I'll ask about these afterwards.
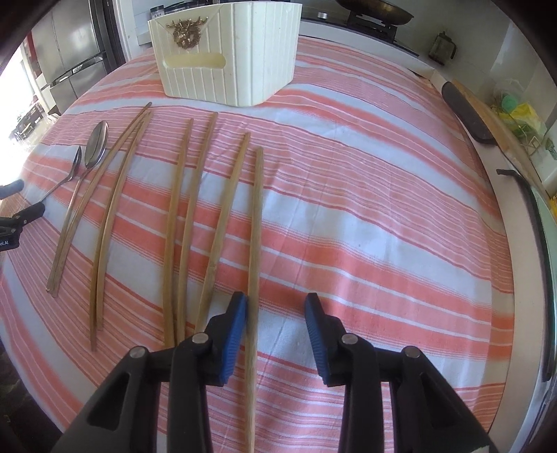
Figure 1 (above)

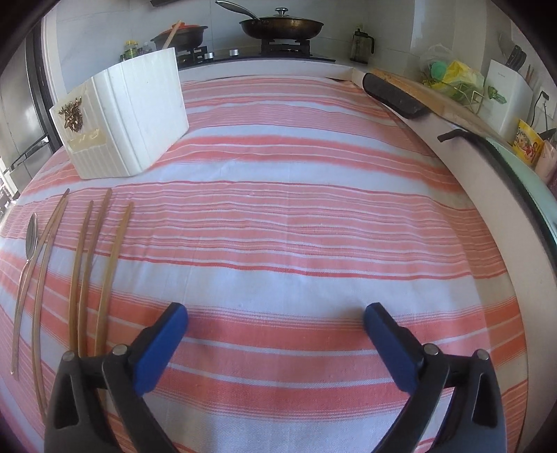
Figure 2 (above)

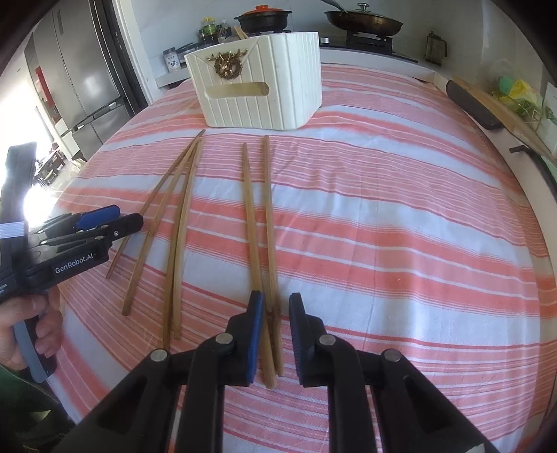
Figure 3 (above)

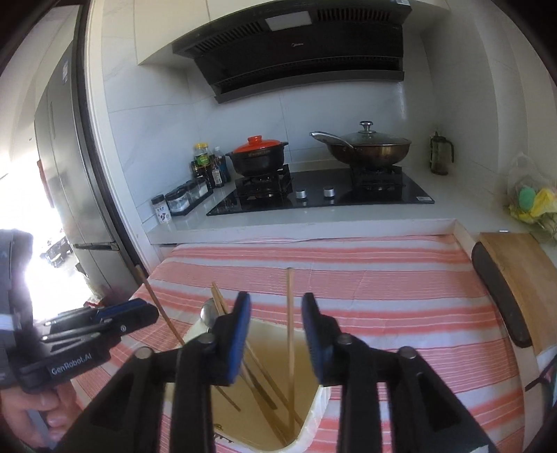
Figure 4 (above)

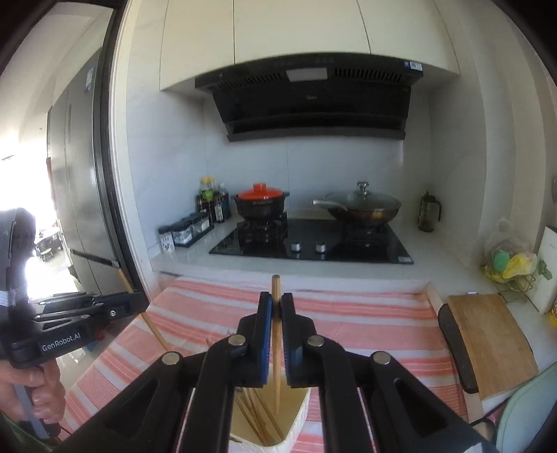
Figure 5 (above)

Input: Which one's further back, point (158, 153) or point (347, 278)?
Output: Point (158, 153)
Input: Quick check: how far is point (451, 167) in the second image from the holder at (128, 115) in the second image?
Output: 0.354 metres
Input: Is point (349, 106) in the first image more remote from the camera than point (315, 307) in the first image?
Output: Yes
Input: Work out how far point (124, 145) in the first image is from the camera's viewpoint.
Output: 0.175 metres
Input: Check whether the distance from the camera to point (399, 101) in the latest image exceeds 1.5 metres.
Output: No
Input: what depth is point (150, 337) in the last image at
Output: 0.463 metres
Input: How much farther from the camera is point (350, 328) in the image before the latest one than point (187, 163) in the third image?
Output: 0.085 metres
